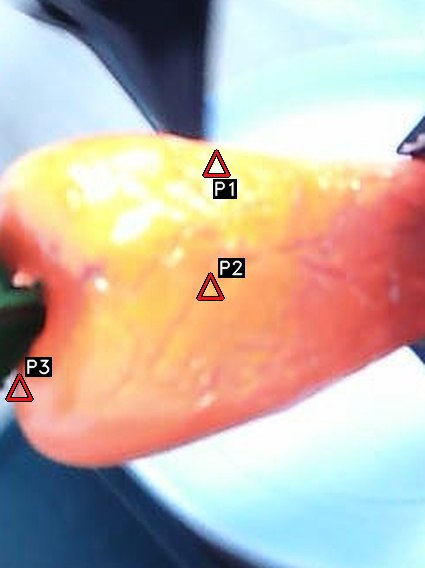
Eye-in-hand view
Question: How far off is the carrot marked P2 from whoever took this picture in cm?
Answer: Its depth is about 8.3 cm.

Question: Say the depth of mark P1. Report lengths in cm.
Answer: Somewhere near 9.0 cm.

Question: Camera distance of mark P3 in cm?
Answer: Estimated at 8.7 cm.

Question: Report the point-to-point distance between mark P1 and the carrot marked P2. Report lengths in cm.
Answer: Best guess: 1.6 cm.

